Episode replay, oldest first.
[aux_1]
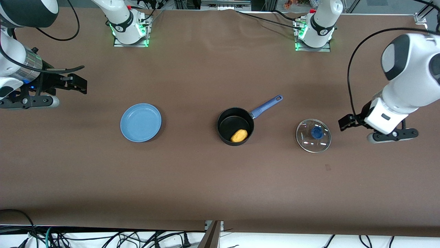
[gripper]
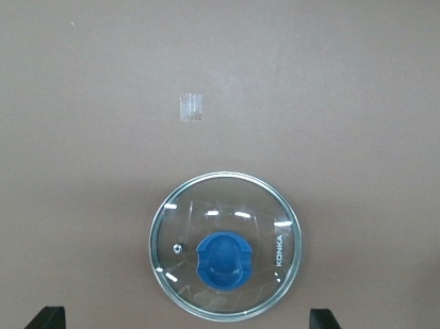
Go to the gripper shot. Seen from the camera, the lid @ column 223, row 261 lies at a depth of 16.8 in.
